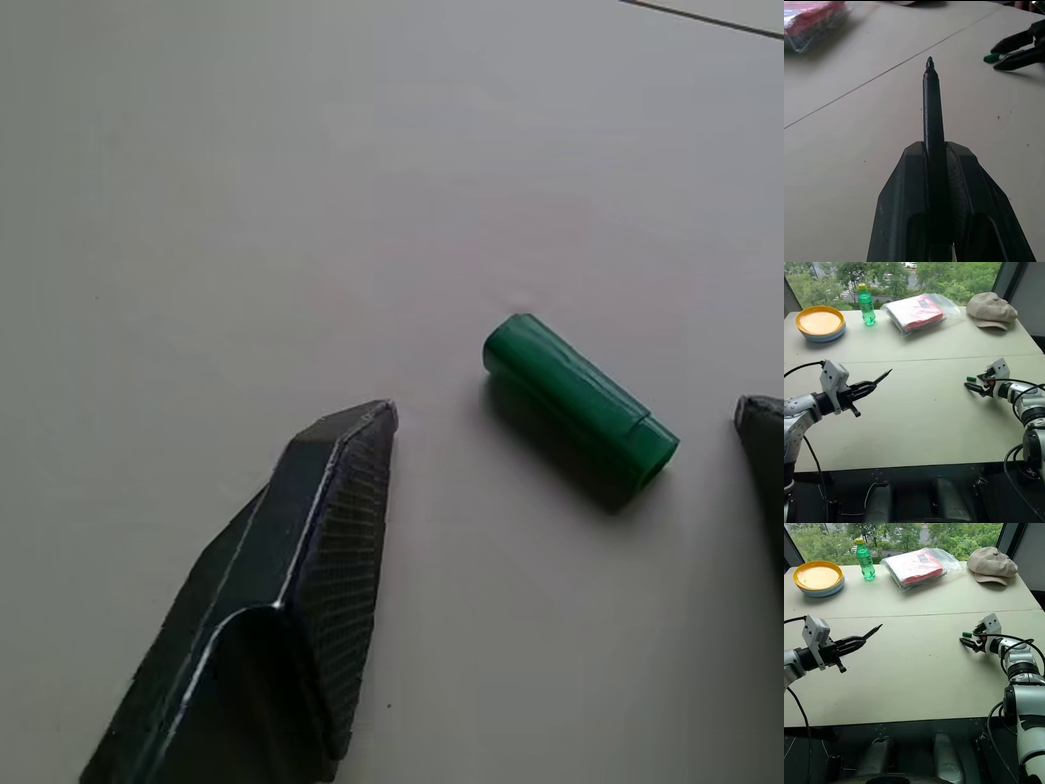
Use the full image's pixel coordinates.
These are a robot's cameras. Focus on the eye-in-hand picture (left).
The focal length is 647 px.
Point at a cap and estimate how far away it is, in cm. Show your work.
Location: (576, 402)
Endpoints: (494, 329), (663, 468)
Size in the image = sqrt((663 - 494)^2 + (468 - 329)^2) = 219 px
Real size ≈ 3.2 cm
Depth = focal length * real size / size in the image = 647 * 3.2 / 219 = 9.5 cm
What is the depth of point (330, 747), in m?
0.068
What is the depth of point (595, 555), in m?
0.095
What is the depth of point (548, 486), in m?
0.101
